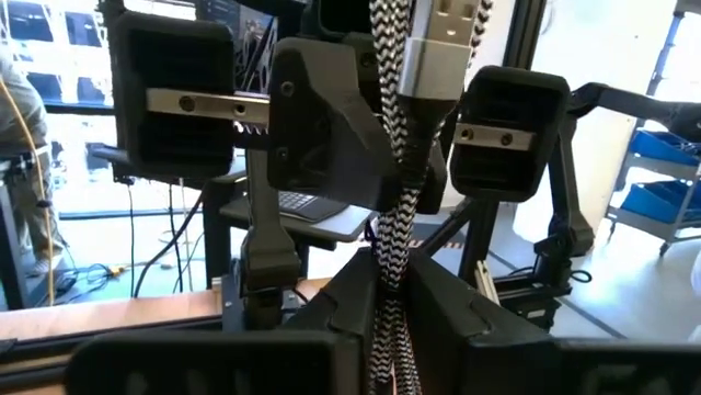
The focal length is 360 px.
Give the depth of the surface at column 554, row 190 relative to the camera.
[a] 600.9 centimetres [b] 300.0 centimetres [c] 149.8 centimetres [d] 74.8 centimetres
d
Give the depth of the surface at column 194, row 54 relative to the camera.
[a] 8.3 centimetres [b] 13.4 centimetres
b
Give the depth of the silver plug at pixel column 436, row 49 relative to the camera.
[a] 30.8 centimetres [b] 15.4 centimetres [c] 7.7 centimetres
c
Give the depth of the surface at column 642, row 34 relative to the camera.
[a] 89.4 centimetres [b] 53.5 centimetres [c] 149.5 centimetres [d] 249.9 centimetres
d
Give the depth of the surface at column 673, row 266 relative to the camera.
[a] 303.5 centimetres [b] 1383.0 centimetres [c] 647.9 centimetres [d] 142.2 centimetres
a
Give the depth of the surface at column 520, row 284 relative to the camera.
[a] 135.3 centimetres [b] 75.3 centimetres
b
